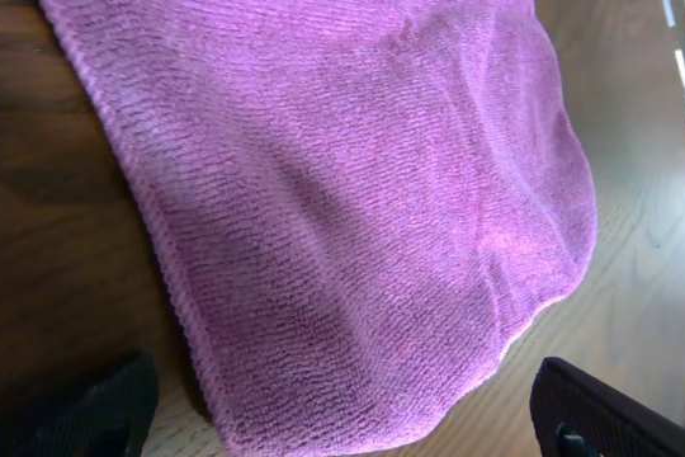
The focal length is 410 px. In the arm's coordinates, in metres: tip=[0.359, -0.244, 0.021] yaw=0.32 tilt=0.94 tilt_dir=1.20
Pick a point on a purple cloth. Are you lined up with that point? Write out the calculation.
Purple cloth: pixel (344, 140)
Spot straight below the gripper: (287, 367)
Offset right in the image ≈ 0.025 m
Offset up in the image ≈ 0.075 m
Image right, in the arm's axes = (cos(yaw), sin(yaw)) = (cos(0.32), sin(0.32)) = (0.949, 0.315)
Image up, in the arm's axes = (-sin(yaw), cos(yaw)) = (-0.315, 0.949)
Move = offset right × image right + offset up × image up = 0.025 × (0.949, 0.315) + 0.075 × (-0.315, 0.949) = (0.000, 0.079) m
Target = tip + move = (0.359, -0.244) + (0.000, 0.079) = (0.359, -0.165) m
Length of the move = √(0.000² + 0.079²) = 0.079 m
Lined up (within 0.02 m)? 0.079 ≥ 0.02, so no
